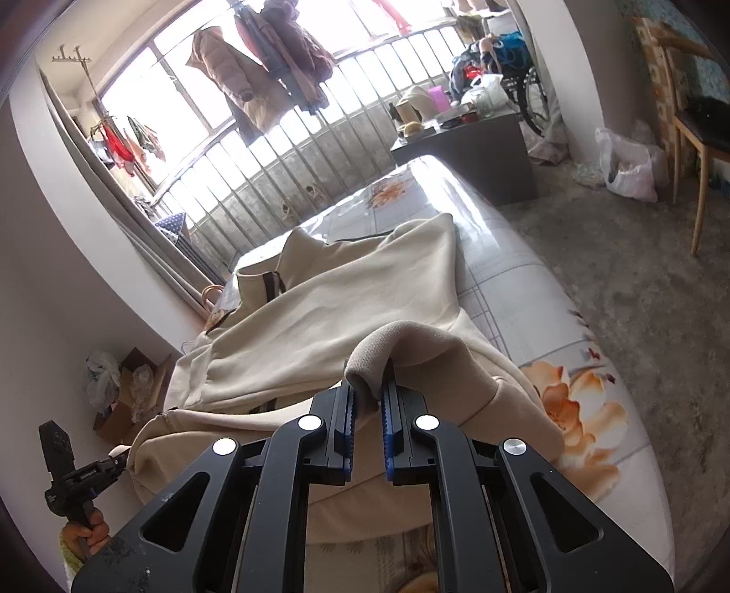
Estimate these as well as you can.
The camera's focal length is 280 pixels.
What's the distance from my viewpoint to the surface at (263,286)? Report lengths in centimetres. Estimated at 41.4 centimetres.
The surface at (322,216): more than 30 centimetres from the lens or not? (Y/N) Y
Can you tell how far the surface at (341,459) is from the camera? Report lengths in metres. 0.067 metres.
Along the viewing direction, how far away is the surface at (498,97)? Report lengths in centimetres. Looks like 83.9 centimetres.
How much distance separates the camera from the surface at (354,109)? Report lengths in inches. About 68.8 inches from the camera.
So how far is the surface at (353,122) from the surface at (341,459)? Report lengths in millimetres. ~2229 millimetres
